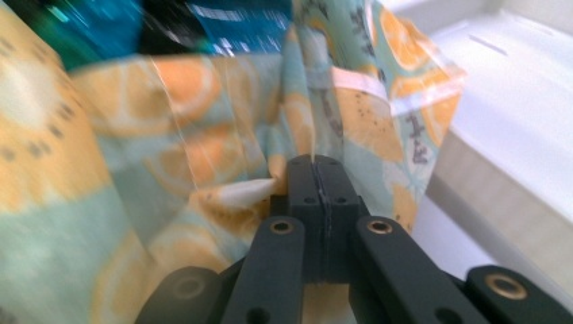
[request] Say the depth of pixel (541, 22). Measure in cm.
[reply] 25.0
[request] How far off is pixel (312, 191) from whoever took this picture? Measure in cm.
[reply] 8.5
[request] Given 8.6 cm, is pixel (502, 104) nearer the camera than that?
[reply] Nope.
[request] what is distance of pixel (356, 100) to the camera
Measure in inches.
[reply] 4.8
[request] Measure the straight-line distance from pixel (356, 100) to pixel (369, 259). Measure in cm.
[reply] 7.6
